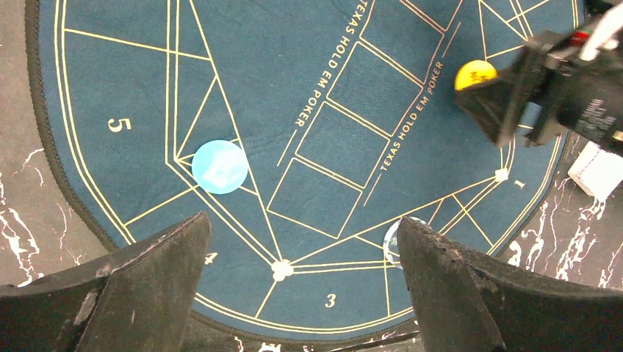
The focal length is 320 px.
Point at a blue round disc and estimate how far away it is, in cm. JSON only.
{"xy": [219, 168], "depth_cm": 29.1}
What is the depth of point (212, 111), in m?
0.284
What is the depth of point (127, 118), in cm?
26.6
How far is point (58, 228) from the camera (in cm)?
27.5
